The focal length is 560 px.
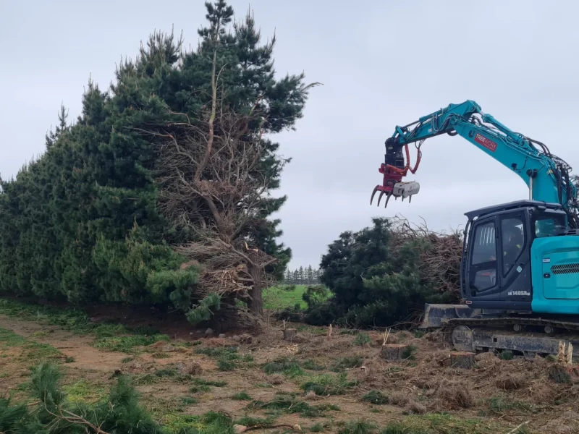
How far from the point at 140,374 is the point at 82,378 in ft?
2.99

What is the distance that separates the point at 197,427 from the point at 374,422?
1.92 m

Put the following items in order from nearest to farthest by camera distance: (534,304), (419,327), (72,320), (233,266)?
(534,304), (419,327), (233,266), (72,320)

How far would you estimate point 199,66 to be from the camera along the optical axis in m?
18.9

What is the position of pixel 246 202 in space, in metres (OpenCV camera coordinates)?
(-1.45, -0.50, 18.84)

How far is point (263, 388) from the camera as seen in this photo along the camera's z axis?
28.2ft

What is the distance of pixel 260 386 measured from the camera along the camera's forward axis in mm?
8688

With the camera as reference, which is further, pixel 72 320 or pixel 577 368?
pixel 72 320

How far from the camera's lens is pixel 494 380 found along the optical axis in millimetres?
7883

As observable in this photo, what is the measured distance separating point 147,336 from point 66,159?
24.5 feet

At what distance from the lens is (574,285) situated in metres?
9.28

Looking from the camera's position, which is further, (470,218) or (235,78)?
(235,78)

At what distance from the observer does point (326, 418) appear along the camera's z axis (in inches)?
259

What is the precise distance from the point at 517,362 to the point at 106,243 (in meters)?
12.3

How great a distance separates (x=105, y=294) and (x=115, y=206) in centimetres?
299

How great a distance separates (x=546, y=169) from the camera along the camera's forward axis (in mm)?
10805

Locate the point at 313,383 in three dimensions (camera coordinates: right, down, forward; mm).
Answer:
(355, 2508, 8453)

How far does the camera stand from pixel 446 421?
19.6 ft

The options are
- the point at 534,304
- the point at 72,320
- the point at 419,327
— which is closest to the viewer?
the point at 534,304

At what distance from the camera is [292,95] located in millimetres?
20328

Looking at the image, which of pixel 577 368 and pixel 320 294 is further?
pixel 320 294

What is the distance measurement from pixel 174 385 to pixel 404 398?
360 centimetres

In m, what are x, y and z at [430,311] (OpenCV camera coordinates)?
(3.26, 2.19, 12.96)
